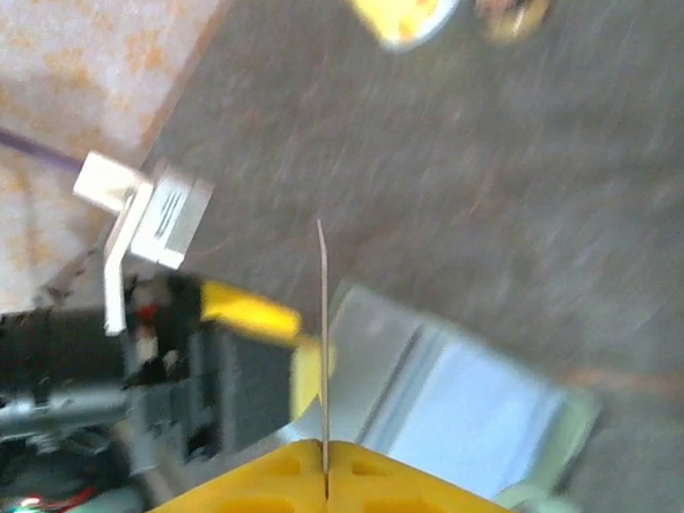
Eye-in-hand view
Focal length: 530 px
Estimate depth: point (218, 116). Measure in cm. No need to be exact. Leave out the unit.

53

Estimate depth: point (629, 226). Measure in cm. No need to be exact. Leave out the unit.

24

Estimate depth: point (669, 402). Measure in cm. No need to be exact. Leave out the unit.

20

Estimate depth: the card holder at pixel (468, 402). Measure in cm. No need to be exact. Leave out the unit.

24

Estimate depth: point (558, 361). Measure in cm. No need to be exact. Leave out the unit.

23

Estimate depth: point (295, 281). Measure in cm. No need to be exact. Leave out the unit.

36

